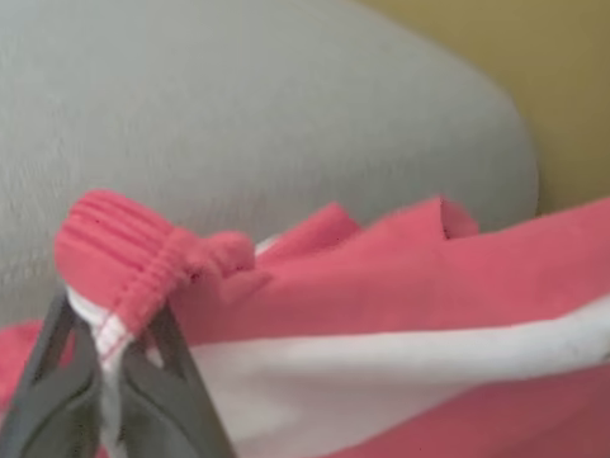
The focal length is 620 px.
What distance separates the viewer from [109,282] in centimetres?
8.8

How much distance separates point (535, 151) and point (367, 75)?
0.176 metres

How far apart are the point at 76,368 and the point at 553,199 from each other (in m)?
0.569

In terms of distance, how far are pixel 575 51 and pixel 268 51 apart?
22.9cm

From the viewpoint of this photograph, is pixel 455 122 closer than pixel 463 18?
Yes

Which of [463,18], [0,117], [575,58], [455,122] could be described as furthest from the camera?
[463,18]

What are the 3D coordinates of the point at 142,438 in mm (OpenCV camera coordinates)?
(-20, 26, 75)

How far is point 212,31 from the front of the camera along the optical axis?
501 millimetres

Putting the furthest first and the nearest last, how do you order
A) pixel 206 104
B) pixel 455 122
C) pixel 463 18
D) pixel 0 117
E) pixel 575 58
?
pixel 463 18 > pixel 575 58 > pixel 455 122 > pixel 206 104 > pixel 0 117

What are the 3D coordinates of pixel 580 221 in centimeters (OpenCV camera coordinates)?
(6.9, -0.2, 19.0)

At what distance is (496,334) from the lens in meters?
0.152

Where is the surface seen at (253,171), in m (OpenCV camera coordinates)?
(-0.032, -0.036, 0.401)

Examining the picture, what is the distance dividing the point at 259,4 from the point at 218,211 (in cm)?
26.5

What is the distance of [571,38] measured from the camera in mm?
544

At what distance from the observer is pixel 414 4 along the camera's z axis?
25.56 inches

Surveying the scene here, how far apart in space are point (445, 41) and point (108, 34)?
1.031 ft

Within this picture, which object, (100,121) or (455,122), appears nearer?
(100,121)

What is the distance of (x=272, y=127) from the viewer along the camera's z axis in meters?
0.427

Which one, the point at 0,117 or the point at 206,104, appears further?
the point at 206,104

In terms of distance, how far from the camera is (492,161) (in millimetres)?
501

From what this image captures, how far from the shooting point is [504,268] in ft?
0.555

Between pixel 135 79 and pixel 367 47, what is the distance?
0.628 feet

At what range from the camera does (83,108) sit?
0.400 m
